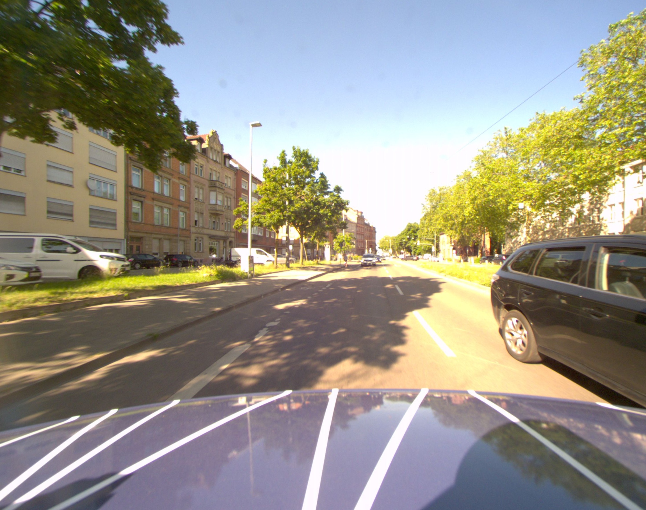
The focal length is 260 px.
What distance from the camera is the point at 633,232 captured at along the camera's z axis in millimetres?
27994

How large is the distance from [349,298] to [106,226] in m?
25.6

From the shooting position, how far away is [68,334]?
5319 millimetres

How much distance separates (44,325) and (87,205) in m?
23.4

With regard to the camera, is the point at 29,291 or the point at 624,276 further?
the point at 29,291

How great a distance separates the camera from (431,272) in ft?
70.0

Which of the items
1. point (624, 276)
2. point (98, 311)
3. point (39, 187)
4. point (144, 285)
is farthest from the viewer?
point (39, 187)

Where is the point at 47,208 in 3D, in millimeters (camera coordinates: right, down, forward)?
(-20430, -3443, 20750)

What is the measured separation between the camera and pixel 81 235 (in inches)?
908

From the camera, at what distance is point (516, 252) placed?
158ft

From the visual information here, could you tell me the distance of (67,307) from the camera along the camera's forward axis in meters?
6.68

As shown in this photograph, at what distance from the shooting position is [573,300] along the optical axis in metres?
2.90

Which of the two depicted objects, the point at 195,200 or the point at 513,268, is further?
the point at 195,200

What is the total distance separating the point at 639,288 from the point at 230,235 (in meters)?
45.8

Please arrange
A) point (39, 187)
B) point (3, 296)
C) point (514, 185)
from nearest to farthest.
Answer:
point (3, 296) → point (39, 187) → point (514, 185)

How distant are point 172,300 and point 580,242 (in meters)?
52.3

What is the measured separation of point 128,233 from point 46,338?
26.6m

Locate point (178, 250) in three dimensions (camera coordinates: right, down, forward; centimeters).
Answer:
(-1773, -53, 3359)

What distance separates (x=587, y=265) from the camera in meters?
2.69

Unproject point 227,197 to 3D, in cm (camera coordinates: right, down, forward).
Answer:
(-1542, -938, 4385)

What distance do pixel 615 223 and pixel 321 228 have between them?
116 feet

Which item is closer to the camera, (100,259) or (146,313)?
(146,313)

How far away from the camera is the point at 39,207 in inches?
799
